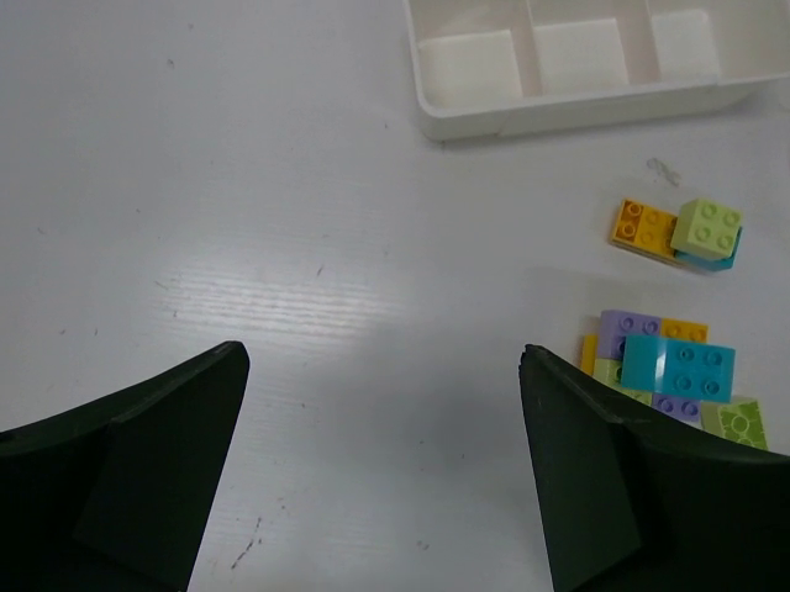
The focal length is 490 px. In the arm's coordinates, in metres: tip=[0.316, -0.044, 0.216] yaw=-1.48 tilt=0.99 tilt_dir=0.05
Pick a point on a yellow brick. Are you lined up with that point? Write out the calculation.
Yellow brick: at (590, 339)
Spot straight below the gripper: (368, 353)
Offset right in the picture ≈ 0.157 m
Offset up in the picture ≈ 0.011 m
Picture right, in the arm's axes = (cos(yaw), sin(yaw)) = (cos(-1.48), sin(-1.48)) = (0.091, -0.996)
Picture up, in the arm's axes = (-sin(yaw), cos(yaw)) = (0.996, 0.091)
Move = offset right × picture right + offset up × picture up = 0.157 × (0.091, -0.996) + 0.011 × (0.996, 0.091) = (0.025, -0.155) m
Goal = tip + move = (0.316, -0.044) + (0.025, -0.155) = (0.341, -0.199) m
Distance to move = √(0.025² + (-0.155)²) = 0.157 m
Lined up (within 0.02 m)? 0.157 ≥ 0.02, so no
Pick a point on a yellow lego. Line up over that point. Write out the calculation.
Yellow lego: at (643, 231)
Spot straight below the gripper: (368, 353)
Offset right in the picture ≈ 0.199 m
Offset up in the picture ≈ 0.090 m
Picture right, in the arm's axes = (cos(yaw), sin(yaw)) = (cos(-1.48), sin(-1.48)) = (0.091, -0.996)
Picture up, in the arm's axes = (-sin(yaw), cos(yaw)) = (0.996, 0.091)
Move = offset right × picture right + offset up × picture up = 0.199 × (0.091, -0.996) + 0.090 × (0.996, 0.091) = (0.108, -0.190) m
Goal = tip + move = (0.316, -0.044) + (0.108, -0.190) = (0.424, -0.234) m
Distance to move = √(0.108² + (-0.190)²) = 0.219 m
Lined up already (within 0.02 m)? 0.219 ≥ 0.02, so no
